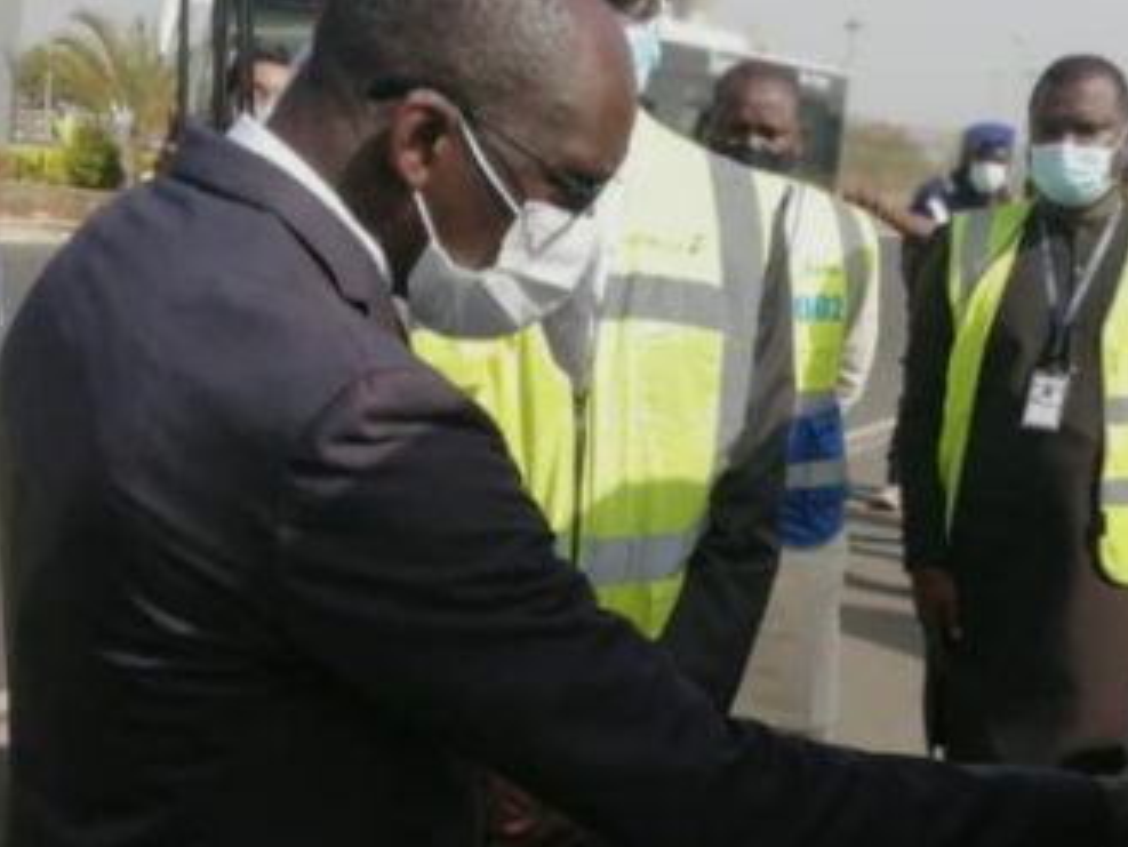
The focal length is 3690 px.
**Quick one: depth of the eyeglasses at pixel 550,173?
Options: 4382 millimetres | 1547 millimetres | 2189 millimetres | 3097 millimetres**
2189 millimetres

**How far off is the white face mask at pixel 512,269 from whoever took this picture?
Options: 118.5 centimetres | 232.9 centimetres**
232.9 centimetres

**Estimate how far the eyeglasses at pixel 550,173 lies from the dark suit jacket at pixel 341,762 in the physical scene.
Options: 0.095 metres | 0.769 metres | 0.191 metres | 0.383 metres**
0.383 metres

